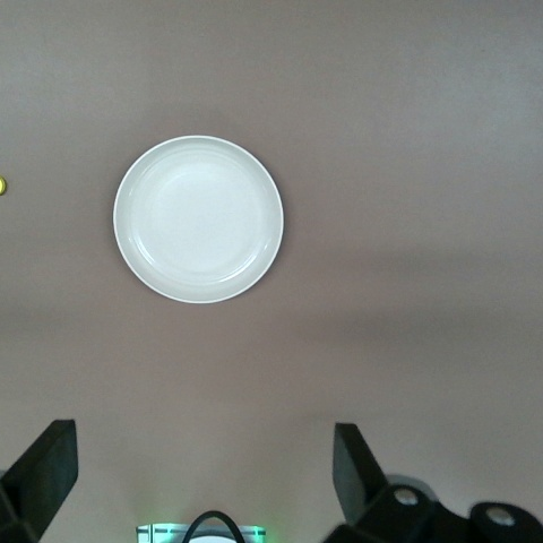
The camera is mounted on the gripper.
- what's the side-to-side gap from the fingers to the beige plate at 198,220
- Left: 3.4 cm.
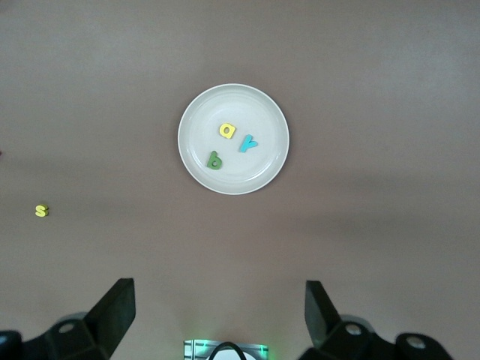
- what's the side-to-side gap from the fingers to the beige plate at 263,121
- Right: 5.4 cm.
